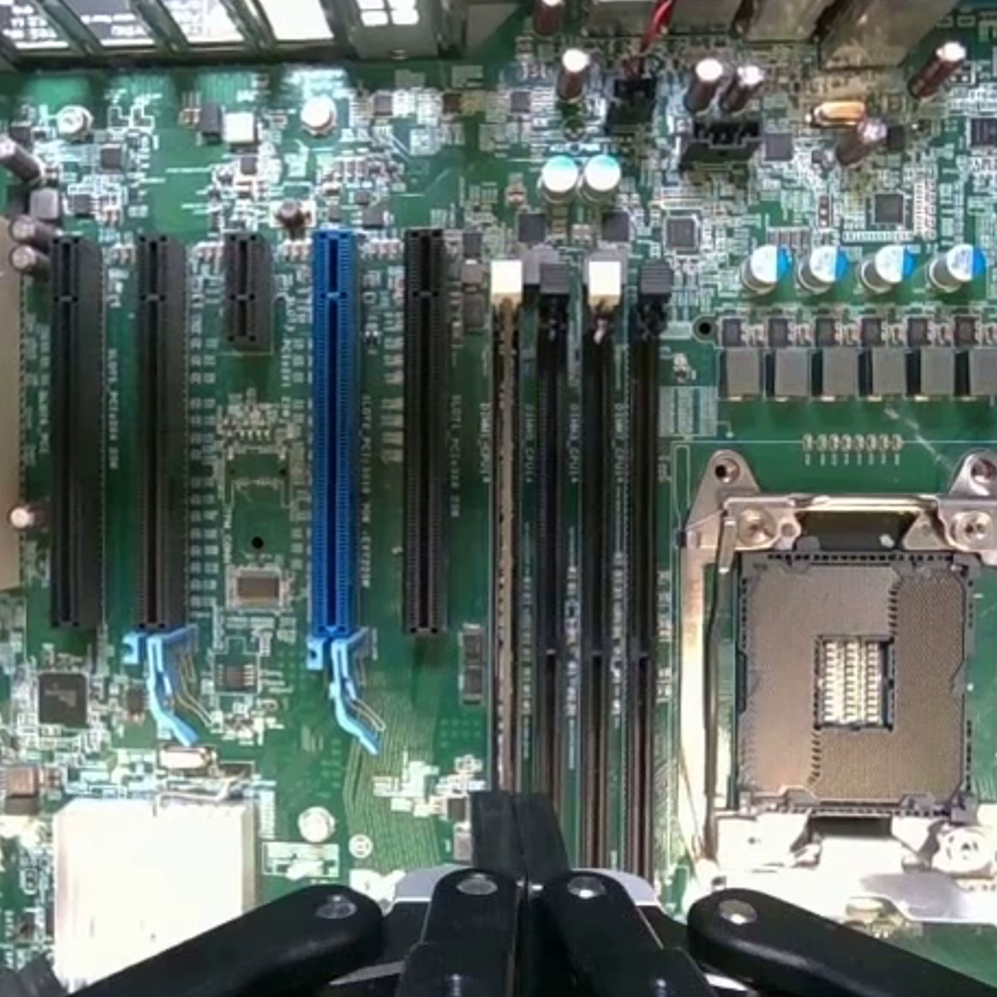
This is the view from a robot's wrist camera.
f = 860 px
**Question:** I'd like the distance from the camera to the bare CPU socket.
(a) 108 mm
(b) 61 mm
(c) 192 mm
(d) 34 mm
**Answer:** (c)

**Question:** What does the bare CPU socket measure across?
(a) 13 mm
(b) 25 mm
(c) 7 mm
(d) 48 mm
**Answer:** (d)

